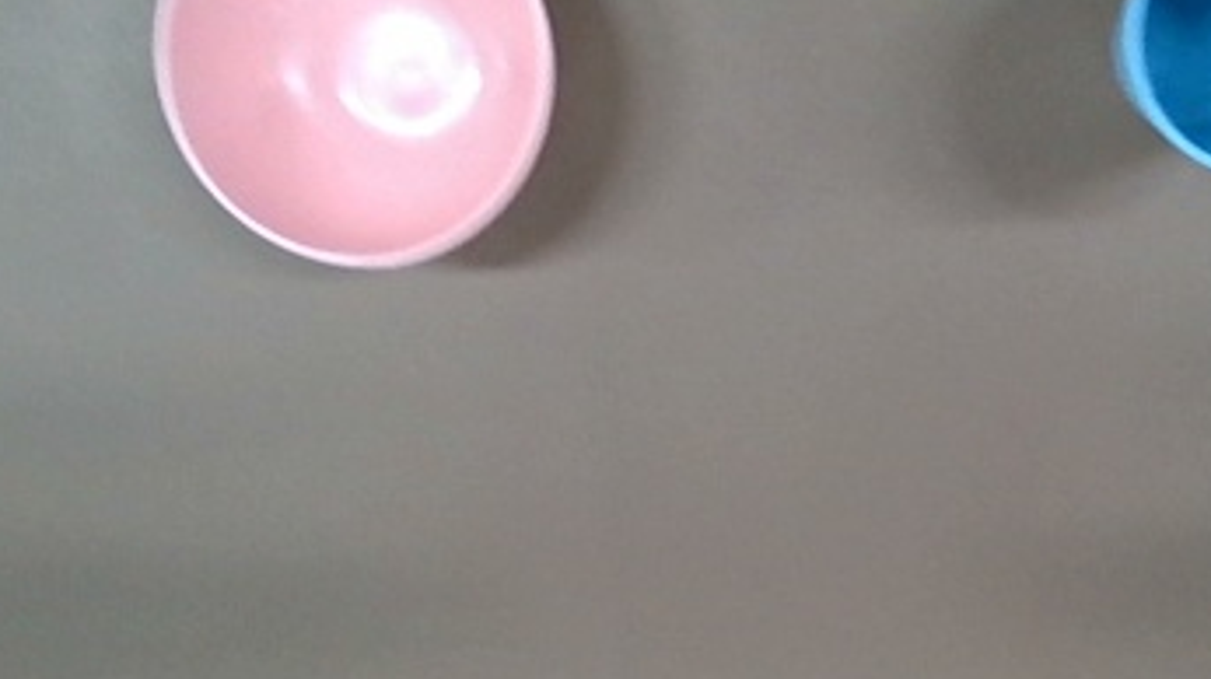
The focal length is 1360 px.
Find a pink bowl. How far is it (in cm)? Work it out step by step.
Position in the image: (351, 26)
Opposite edges: (155, 57), (551, 57)
Size in pixels = 551 - 155 = 396 px
Real size ≈ 13.4 cm
Depth = focal length × real size / size in pixels = 1360 × 13.4 / 396 = 46.0 cm
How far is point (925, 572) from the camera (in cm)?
52.3
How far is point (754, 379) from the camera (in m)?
0.515
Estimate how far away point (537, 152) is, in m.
0.505
